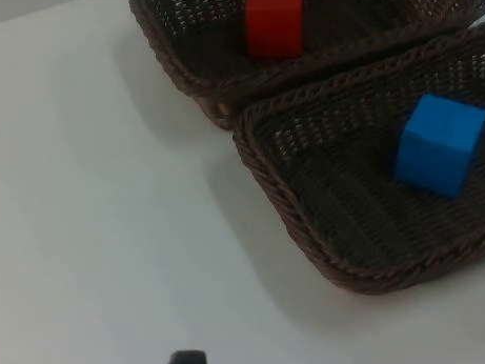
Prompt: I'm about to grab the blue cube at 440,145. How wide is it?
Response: Around 5.1 centimeters

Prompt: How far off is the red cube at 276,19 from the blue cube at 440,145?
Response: Around 20.0 centimeters

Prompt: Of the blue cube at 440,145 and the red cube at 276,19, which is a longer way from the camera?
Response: The red cube

